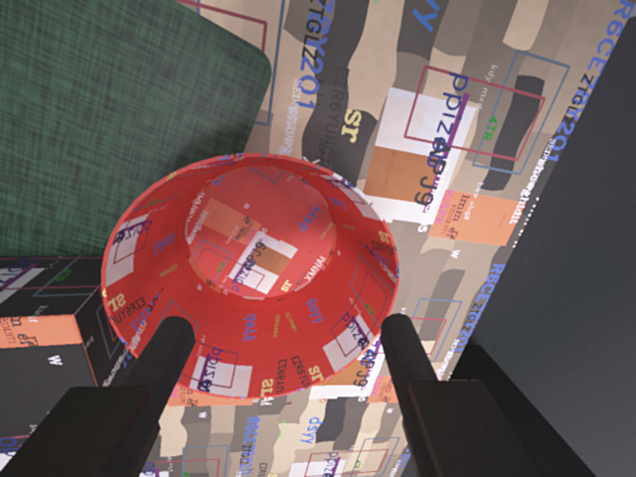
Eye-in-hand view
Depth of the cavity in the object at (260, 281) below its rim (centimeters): 7.5
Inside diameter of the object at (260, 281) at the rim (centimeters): 14.2
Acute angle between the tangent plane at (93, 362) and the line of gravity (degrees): 1
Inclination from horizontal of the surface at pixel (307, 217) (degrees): 0
